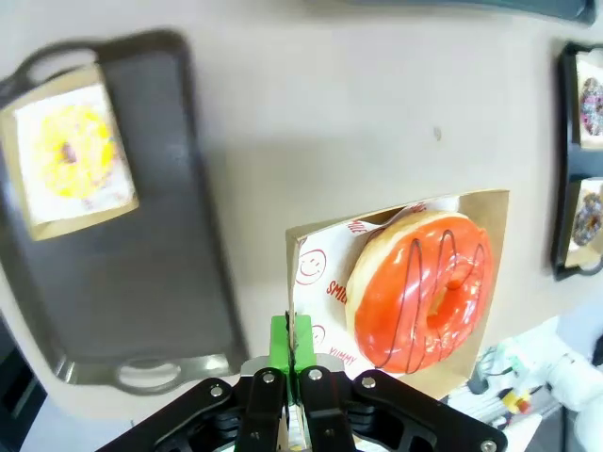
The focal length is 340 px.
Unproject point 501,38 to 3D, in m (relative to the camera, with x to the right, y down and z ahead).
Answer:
(0.256, -0.245, 0.331)

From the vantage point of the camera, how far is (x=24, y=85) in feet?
0.828

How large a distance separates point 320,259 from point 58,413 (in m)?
2.071

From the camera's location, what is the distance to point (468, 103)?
35.3cm

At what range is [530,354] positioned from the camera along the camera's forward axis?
26.62 inches

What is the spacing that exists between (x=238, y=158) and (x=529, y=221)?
415mm

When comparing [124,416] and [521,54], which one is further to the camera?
[124,416]

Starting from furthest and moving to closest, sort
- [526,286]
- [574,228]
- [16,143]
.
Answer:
1. [526,286]
2. [574,228]
3. [16,143]

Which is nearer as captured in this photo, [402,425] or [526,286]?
[402,425]

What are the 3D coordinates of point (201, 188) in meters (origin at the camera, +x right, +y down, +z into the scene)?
(-0.100, -0.042, 0.330)

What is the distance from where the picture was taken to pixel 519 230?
16.83 inches

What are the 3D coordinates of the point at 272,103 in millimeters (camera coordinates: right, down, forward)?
(-28, -126, 320)

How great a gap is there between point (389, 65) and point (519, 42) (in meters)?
0.209

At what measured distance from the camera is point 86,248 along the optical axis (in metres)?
0.327

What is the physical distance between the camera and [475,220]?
172 mm

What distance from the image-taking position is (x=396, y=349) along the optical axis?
157 millimetres

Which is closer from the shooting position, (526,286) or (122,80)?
(122,80)

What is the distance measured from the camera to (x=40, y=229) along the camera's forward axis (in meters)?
0.285

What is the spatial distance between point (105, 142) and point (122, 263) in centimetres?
13.9

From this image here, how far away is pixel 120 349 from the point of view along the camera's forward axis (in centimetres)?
37.5

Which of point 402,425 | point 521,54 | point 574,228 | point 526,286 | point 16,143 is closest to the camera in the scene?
point 402,425

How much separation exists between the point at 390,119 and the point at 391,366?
10.58 inches

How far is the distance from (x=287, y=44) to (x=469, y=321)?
0.290 metres
